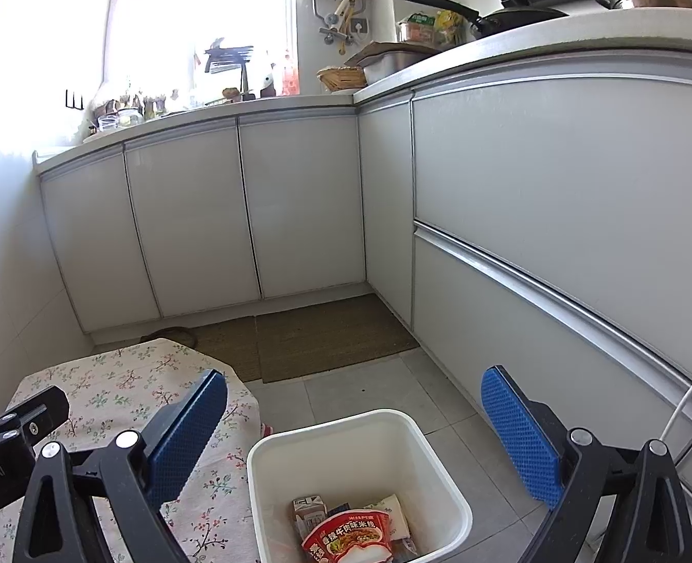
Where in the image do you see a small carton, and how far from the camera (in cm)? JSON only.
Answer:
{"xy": [307, 507], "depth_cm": 39.8}

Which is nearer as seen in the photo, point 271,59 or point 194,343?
point 194,343

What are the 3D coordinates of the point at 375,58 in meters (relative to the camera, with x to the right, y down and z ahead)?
(0.078, -0.627, 0.734)

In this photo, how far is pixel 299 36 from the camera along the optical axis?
4.005 feet

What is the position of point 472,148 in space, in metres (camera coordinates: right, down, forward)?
(0.219, -0.232, 0.487)

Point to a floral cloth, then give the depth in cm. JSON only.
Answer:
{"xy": [119, 386], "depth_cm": 45.0}

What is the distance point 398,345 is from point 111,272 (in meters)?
1.035

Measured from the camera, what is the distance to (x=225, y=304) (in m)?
1.103

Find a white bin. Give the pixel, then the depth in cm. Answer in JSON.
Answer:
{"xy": [404, 467], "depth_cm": 40.7}

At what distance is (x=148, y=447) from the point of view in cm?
6.3

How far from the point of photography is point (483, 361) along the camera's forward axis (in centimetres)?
56.4

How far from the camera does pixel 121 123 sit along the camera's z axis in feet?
3.393

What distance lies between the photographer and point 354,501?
0.451 meters

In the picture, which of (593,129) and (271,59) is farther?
(271,59)

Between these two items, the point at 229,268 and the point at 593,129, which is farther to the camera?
the point at 229,268

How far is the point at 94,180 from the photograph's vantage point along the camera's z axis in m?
0.780

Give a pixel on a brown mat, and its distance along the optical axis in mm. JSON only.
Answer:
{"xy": [320, 334], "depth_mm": 1052}

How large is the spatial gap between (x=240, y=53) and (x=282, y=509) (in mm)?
1530

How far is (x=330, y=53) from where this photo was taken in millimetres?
1300

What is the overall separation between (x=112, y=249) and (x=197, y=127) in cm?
50.7

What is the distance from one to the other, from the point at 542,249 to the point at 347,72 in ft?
3.009

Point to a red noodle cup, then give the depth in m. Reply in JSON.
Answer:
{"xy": [353, 541], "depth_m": 0.333}
